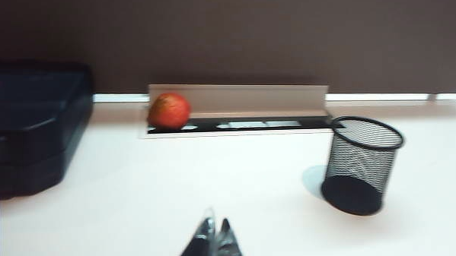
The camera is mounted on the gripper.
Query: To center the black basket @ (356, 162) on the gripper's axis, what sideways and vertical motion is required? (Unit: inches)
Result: Move 5.4 in right and 7.7 in down.
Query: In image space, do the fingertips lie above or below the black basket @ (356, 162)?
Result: In the image, the fingertips are below the black basket @ (356, 162).
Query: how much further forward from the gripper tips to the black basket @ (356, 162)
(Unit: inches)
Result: Roughly 10.4 in ahead of the tips.
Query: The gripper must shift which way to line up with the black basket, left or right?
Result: My answer: right.
